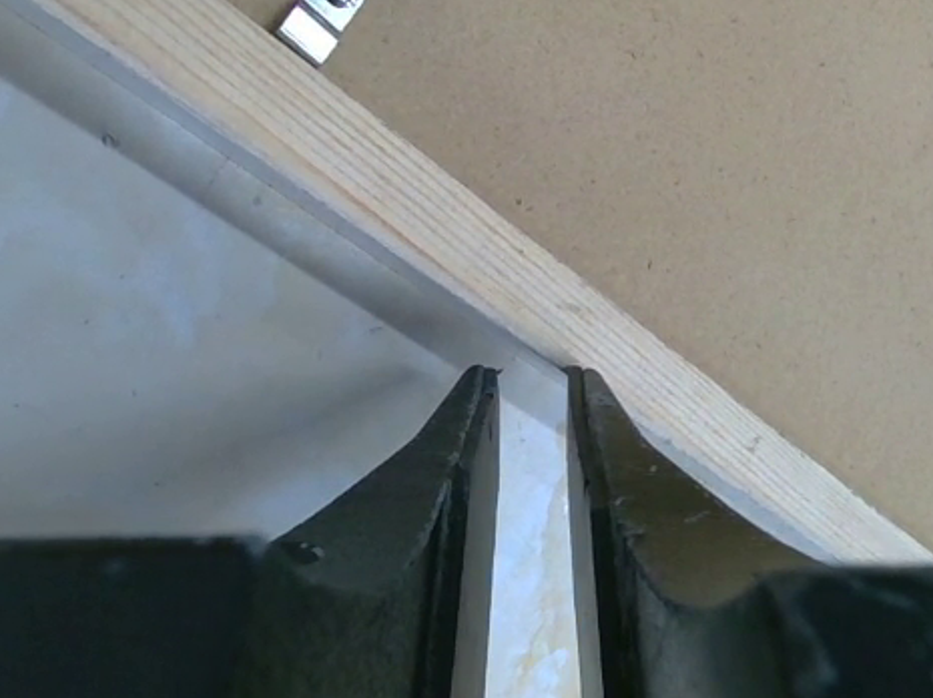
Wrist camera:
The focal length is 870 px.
Query: Please estimate how far the brown backing board @ (875, 65) lies ahead of the gripper tips along its pointing axis. Round it.
Result: Around 3in.
Query: distance left right from fingers to the brown backing board @ (875, 65)? Round it.
Result: Right 3in.
Query: Looking down the gripper's axis, how far ahead of the tips is the small metal clip @ (314, 25)? Round it.
Result: Around 1in.
Query: Does the end effector have to travel left to line up with the small metal clip @ (314, 25)?
Result: Yes.
